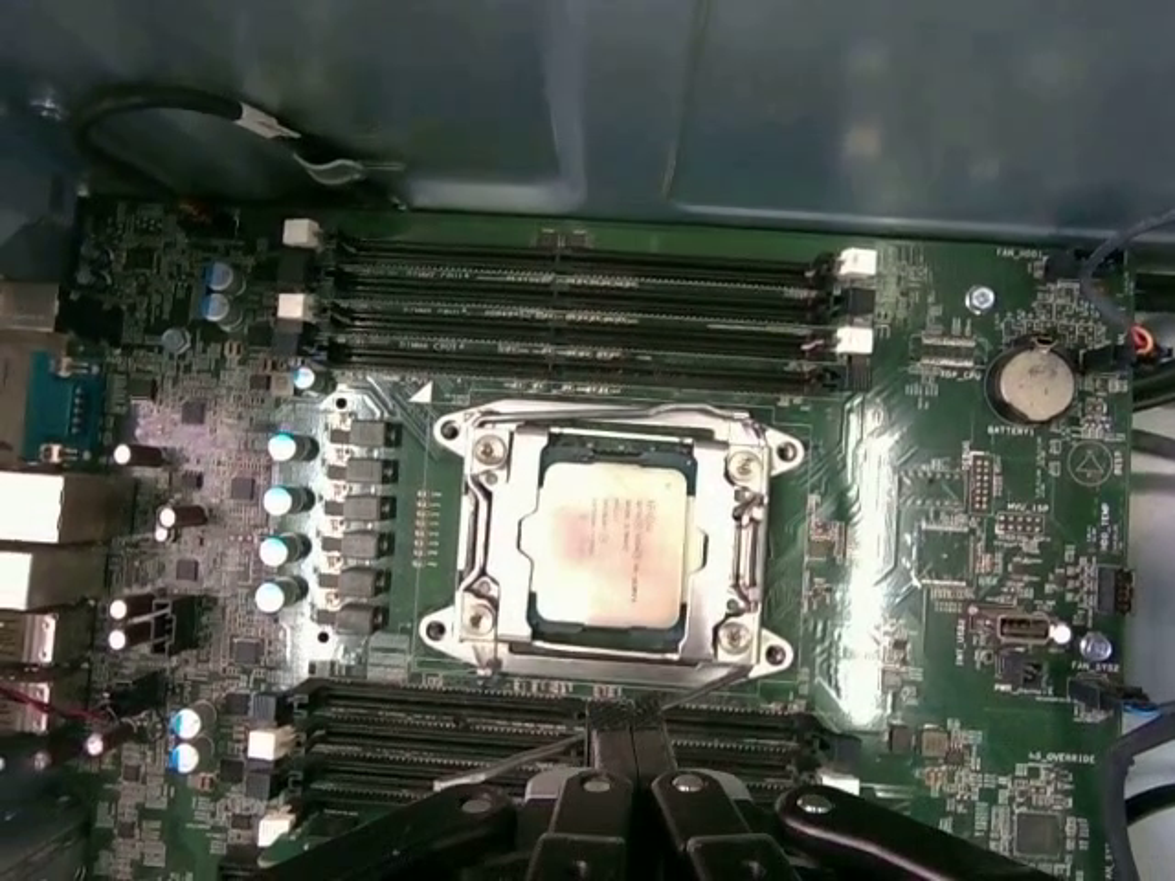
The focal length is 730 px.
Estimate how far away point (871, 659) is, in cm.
20.0
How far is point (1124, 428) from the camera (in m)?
0.201
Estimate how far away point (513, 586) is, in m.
0.196
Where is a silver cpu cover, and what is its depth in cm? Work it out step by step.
Position in the image: (630, 549)
Endpoints: (461, 533), (767, 550)
Apparent size = sqrt((767 - 461)^2 + (550 - 533)^2) = 306 px
True size ≈ 8.3 cm
Depth = focal length * true size / apparent size = 730 * 8.3 / 306 = 19.8 cm
